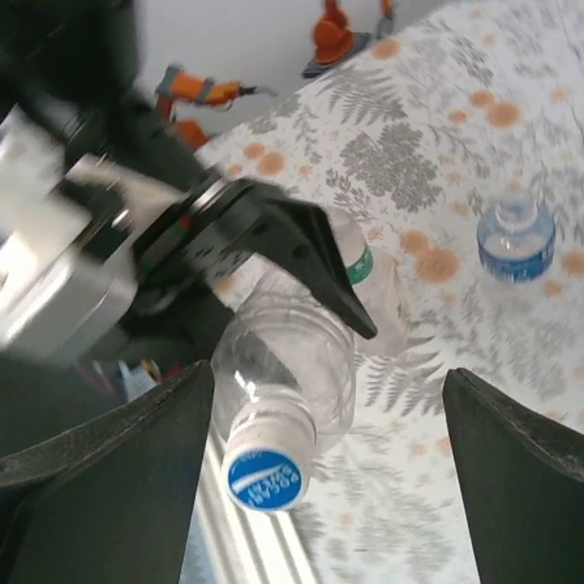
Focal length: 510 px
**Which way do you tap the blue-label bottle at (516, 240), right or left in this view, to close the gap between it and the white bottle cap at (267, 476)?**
Left

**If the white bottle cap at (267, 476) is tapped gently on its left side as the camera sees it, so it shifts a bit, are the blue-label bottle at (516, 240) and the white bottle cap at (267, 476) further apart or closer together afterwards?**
Closer together

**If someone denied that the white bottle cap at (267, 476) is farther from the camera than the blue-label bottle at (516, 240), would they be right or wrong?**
Right

